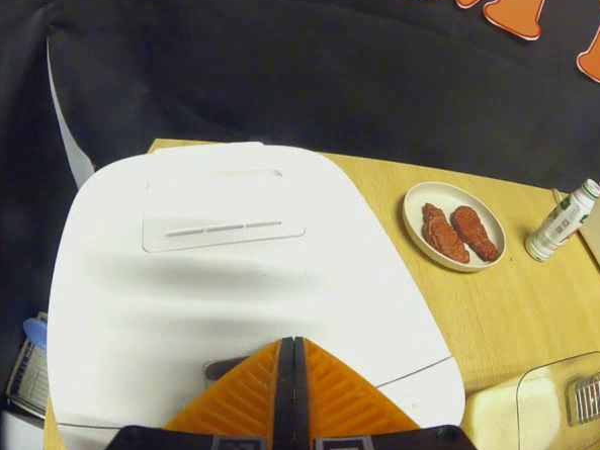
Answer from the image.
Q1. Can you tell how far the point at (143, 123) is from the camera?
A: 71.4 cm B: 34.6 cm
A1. A

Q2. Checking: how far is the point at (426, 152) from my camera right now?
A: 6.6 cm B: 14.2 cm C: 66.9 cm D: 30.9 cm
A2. C

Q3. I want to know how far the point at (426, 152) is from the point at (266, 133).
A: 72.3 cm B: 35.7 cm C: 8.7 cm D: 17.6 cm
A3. B

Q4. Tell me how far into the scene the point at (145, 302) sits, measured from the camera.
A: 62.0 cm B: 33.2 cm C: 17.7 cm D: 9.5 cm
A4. C

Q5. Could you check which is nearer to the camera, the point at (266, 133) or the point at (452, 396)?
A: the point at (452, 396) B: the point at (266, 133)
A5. A

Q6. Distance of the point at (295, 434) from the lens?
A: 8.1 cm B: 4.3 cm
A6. A

